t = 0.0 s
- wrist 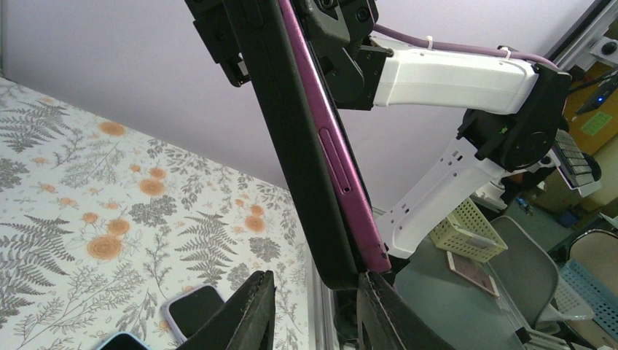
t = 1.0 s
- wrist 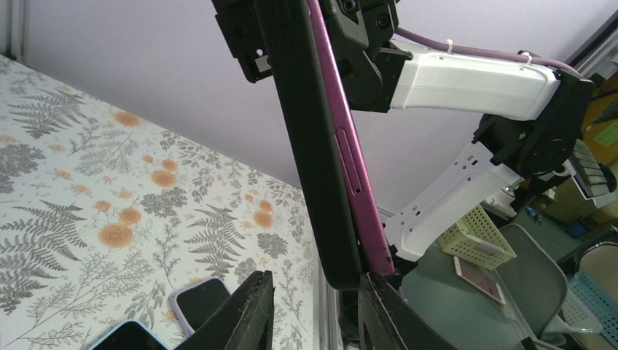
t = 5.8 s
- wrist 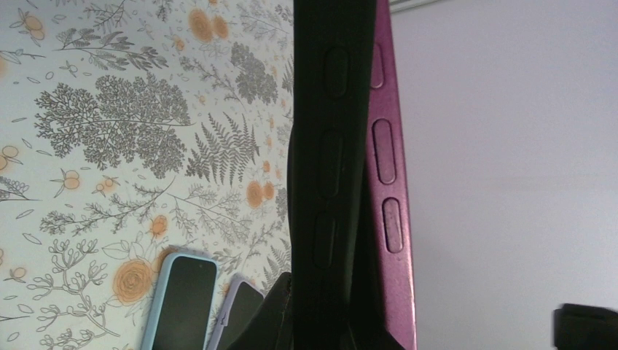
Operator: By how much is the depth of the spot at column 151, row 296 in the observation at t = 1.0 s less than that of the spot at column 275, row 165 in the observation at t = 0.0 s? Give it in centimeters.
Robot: 39 cm
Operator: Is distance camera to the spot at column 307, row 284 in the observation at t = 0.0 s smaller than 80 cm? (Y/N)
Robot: Y
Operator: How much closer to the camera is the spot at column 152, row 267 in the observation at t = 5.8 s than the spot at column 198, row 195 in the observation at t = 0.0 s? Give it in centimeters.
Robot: 29 cm
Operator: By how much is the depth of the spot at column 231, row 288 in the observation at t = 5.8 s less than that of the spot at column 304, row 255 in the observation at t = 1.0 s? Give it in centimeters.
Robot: 19 cm
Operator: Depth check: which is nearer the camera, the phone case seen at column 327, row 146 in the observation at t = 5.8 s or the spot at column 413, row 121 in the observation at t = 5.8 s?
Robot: the phone case seen at column 327, row 146 in the observation at t = 5.8 s
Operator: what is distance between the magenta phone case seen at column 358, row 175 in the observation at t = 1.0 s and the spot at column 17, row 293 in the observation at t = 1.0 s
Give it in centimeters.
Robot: 43 cm
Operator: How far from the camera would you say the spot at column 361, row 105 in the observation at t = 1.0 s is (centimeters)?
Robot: 28 cm
